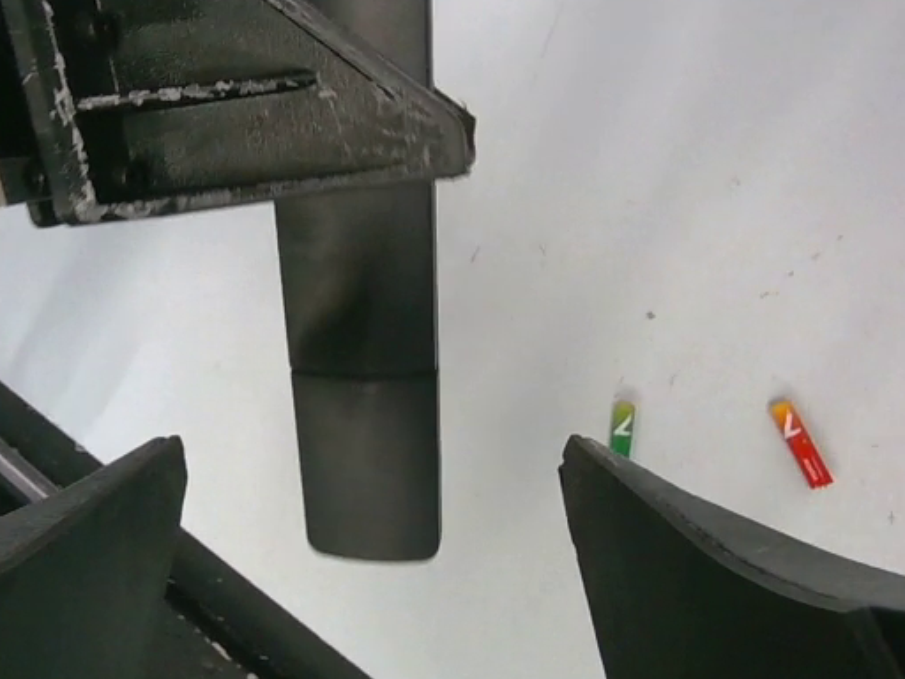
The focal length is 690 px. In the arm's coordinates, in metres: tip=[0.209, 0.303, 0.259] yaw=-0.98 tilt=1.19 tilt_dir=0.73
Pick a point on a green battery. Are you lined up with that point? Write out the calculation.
Green battery: at (623, 423)
Going straight down, the gripper lands at: (420, 473)
Offset right in the image ≈ 0.053 m
Offset up in the image ≈ 0.048 m
Image right, in the arm's axes = (cos(yaw), sin(yaw)) = (cos(-0.98), sin(-0.98)) = (0.557, -0.830)
Image up, in the arm's axes = (-sin(yaw), cos(yaw)) = (0.830, 0.557)
Move = offset right × image right + offset up × image up = 0.053 × (0.557, -0.830) + 0.048 × (0.830, 0.557) = (0.069, -0.017) m
New position = tip + move = (0.209, 0.303) + (0.069, -0.017) = (0.278, 0.286) m
Length of the move = √(0.069² + (-0.017)²) = 0.071 m
Lined up (within 0.02 m)? 0.071 ≥ 0.02, so no
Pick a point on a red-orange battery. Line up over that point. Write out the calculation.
Red-orange battery: at (787, 421)
Going straight down, the gripper lands at: (420, 473)
Offset right in the image ≈ 0.129 m
Offset up in the image ≈ 0.043 m
Image right, in the arm's axes = (cos(yaw), sin(yaw)) = (cos(-0.98), sin(-0.98)) = (0.557, -0.830)
Image up, in the arm's axes = (-sin(yaw), cos(yaw)) = (0.830, 0.557)
Move = offset right × image right + offset up × image up = 0.129 × (0.557, -0.830) + 0.043 × (0.830, 0.557) = (0.108, -0.083) m
New position = tip + move = (0.209, 0.303) + (0.108, -0.083) = (0.317, 0.220) m
Length of the move = √(0.108² + (-0.083)²) = 0.136 m
Lined up to begin with (within 0.02 m)? 0.136 ≥ 0.02, so no
